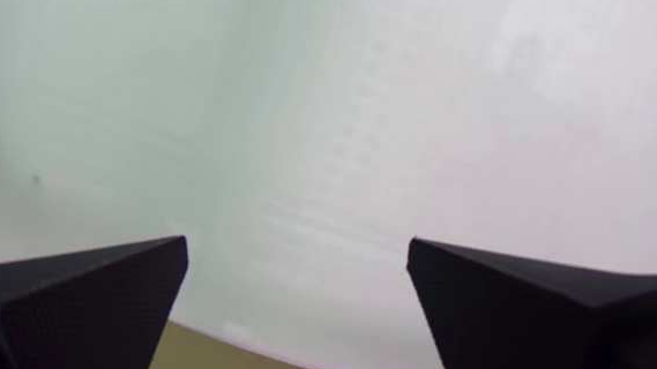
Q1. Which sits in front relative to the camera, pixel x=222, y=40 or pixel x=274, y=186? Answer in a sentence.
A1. Pretty sure it's pixel x=222, y=40.

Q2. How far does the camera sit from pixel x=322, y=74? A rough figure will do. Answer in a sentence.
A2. The depth is 47 cm.

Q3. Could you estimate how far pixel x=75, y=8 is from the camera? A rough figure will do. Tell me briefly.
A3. 43 cm.

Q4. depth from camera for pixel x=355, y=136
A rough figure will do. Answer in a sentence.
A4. I'd say 50 cm.

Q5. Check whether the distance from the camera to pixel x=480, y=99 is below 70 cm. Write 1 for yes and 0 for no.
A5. 1

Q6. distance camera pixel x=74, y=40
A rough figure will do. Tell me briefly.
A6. About 45 cm.

